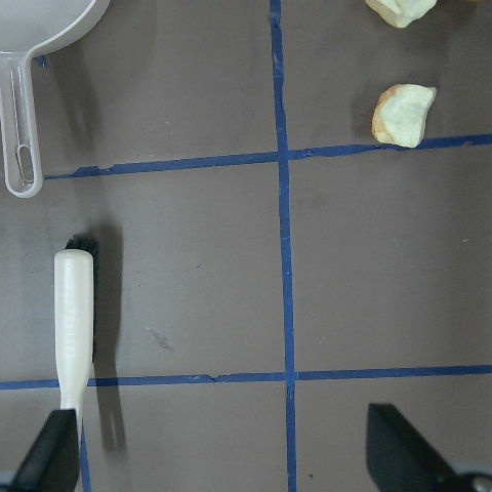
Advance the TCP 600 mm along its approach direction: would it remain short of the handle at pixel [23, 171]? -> No
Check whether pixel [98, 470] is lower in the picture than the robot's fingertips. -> Yes.
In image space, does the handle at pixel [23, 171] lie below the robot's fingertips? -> No.
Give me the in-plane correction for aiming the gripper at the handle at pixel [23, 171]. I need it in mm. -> In the plane normal to the approach direction, the tool must move to align with the handle at pixel [23, 171] by 160 mm to the left and 95 mm up.
